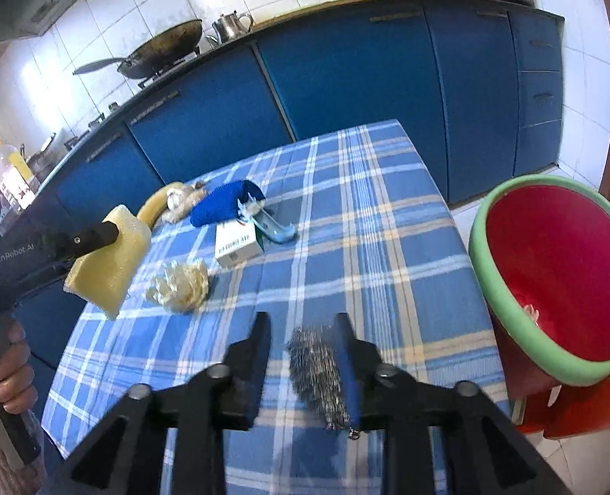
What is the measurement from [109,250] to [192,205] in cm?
24.6

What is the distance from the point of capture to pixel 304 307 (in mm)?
212

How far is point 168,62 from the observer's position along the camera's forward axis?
0.63m

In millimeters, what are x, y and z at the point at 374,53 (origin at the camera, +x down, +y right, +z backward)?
(-494, 176, -533)

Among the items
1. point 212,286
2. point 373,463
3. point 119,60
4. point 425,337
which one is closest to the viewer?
point 373,463

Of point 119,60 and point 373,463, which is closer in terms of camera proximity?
point 373,463

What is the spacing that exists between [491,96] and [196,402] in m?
1.03

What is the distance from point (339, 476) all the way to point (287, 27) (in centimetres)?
74.1

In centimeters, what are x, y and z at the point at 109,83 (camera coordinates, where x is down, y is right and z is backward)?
(-73.5, -86.6, -78.3)

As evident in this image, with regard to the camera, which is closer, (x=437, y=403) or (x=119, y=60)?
(x=437, y=403)

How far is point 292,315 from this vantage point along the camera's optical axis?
210 mm

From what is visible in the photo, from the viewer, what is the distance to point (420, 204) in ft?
0.81

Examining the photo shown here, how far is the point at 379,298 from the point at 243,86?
1.946 ft

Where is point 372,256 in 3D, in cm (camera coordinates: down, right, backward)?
(0.8, 5.8, -22.4)

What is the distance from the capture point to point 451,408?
61 millimetres

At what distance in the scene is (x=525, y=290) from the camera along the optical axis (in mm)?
338

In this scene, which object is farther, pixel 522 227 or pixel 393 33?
pixel 393 33

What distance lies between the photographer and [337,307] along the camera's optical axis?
20.2 cm

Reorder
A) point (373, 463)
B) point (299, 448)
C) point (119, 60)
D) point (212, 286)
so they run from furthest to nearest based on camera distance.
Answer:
1. point (119, 60)
2. point (212, 286)
3. point (299, 448)
4. point (373, 463)

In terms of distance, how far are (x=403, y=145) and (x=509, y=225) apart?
0.596 ft

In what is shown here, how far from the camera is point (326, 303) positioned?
0.680 ft

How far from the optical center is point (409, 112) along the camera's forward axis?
65.6 centimetres

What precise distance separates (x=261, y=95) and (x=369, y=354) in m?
0.65
